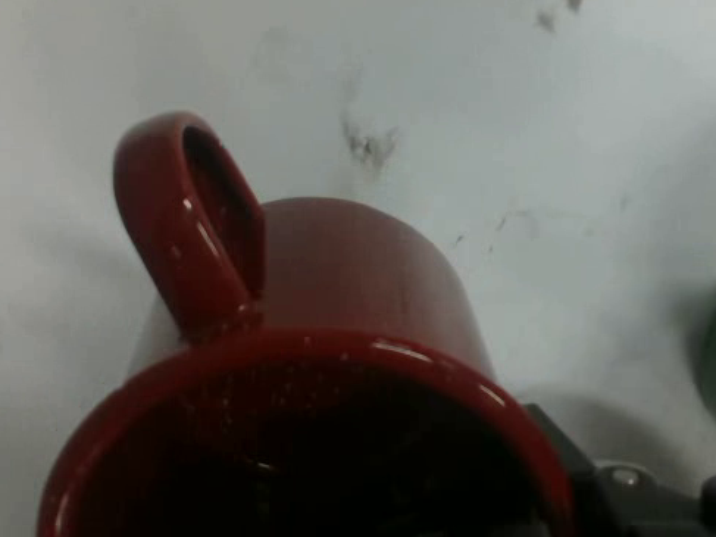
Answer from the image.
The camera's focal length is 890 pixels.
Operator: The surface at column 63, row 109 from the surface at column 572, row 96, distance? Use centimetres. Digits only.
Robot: 17.8
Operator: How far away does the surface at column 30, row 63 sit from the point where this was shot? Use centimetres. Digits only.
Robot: 31.7
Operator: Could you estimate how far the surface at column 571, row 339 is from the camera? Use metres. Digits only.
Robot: 0.321
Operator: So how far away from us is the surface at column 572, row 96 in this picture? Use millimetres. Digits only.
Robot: 311
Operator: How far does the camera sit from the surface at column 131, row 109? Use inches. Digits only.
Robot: 12.5
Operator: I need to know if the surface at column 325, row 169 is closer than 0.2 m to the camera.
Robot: no
